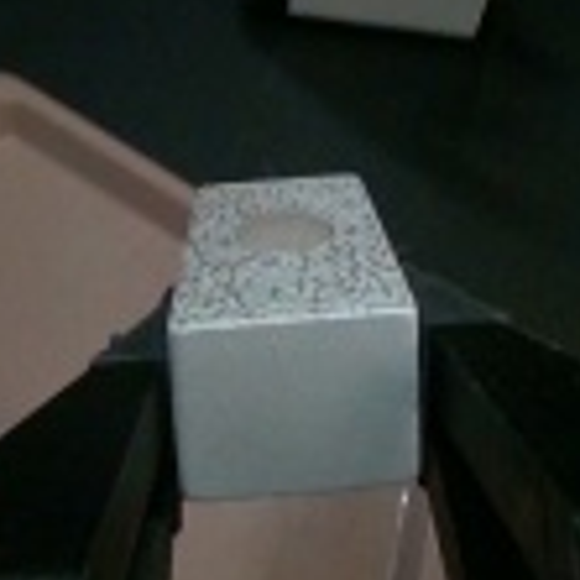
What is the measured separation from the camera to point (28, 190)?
0.304 m

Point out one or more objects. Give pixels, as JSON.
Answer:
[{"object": "rice block", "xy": [290, 337]}]

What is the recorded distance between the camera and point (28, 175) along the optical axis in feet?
1.008

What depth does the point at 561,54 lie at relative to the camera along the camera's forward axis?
38.8 centimetres

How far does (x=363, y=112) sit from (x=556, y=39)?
11.2cm

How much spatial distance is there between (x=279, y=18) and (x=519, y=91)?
0.113m

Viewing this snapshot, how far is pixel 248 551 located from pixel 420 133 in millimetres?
159

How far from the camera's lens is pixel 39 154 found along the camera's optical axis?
31.2cm

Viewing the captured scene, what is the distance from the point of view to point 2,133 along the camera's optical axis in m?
0.313

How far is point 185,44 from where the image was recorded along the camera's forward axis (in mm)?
352

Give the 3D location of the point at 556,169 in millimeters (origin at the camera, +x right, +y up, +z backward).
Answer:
(115, 39, -353)

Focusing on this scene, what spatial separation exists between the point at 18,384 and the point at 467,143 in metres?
0.198

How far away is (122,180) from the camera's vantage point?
0.305 m

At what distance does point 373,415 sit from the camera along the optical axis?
0.109 meters

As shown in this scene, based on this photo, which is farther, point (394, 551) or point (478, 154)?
point (478, 154)

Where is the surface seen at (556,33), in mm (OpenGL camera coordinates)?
(130, 94, -394)
